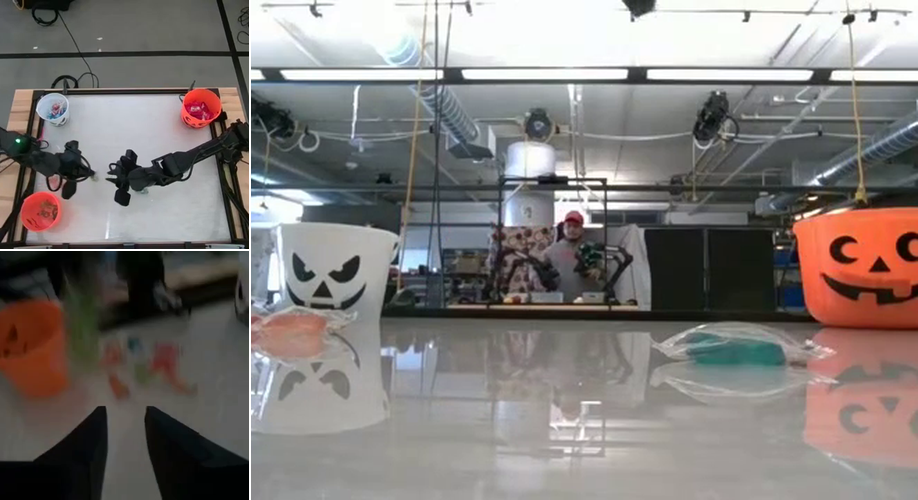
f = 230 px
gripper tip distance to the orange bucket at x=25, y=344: 14.9 in
